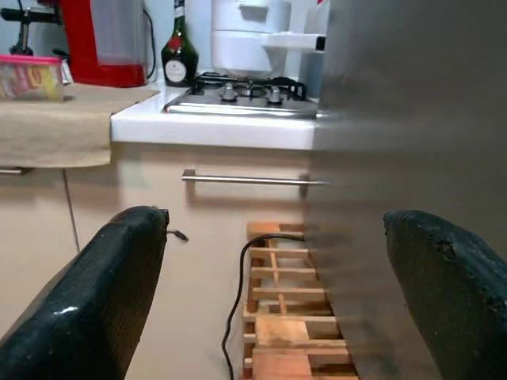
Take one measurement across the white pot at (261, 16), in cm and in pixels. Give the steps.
True size ~ 17.3 cm
Edge pixels: (212, 16), (290, 16)
Size in pixels = 290 - 212 = 78 px
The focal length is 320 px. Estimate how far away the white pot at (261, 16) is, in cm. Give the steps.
Depth = focal length * true size / size in pixels = 320 * 17.3 / 78 = 71.0 cm
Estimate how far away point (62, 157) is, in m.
0.437
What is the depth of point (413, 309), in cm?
8.7
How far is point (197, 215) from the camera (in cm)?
50.5
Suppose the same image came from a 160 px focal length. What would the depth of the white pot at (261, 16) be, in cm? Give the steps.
Depth = focal length * true size / size in pixels = 160 * 17.3 / 78 = 35.5 cm
